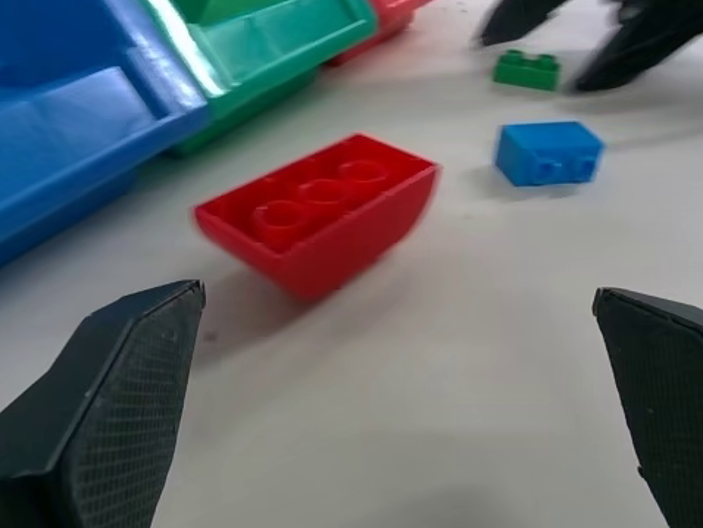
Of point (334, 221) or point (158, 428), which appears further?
point (334, 221)

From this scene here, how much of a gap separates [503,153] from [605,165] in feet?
0.146

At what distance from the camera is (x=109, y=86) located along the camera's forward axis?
16.5 cm

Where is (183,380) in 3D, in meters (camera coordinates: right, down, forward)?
(-0.027, 0.019, 0.093)

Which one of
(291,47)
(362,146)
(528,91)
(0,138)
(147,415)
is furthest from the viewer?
(528,91)

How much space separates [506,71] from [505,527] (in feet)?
0.794

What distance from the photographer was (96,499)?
0.203 feet

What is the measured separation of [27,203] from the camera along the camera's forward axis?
141mm

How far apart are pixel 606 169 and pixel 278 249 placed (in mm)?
147

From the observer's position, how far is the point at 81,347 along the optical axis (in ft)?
0.237

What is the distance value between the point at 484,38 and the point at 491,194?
0.171 meters

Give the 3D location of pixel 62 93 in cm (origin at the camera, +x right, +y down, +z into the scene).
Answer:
(-7.7, -4.5, 15.4)

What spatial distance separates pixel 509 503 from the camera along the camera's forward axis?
11.0 cm

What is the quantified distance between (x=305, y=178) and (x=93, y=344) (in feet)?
0.336

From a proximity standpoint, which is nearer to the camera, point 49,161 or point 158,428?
point 158,428

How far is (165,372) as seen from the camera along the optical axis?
0.083m

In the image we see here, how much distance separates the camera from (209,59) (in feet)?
0.629

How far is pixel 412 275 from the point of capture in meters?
0.169

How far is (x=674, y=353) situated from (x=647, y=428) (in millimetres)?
13

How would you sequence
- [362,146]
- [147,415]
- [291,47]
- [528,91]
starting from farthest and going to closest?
1. [528,91]
2. [291,47]
3. [362,146]
4. [147,415]

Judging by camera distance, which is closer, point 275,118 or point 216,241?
point 216,241

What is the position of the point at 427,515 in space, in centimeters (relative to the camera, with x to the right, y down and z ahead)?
(1.4, 4.8, 10.9)

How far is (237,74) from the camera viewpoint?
19.9cm
